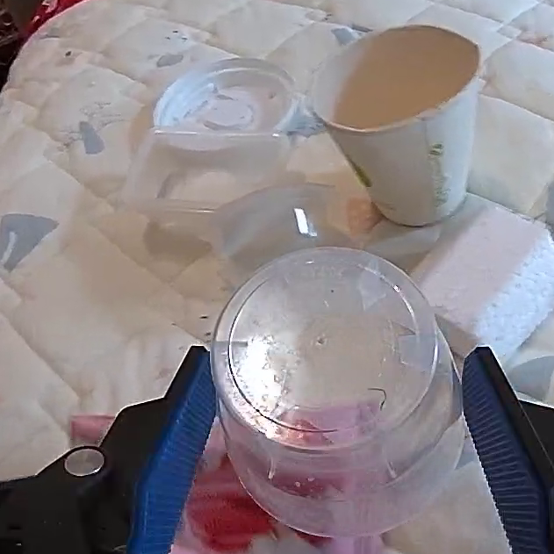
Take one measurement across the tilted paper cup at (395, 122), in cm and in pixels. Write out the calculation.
Physical span ≈ 7.2 cm
Edges: (314, 111), (474, 134)
Apparent span = sqrt((474 - 314)^2 + (134 - 111)^2) = 162 px
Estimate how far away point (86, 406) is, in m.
0.227
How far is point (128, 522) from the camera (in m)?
0.065
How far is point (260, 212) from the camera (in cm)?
26.1
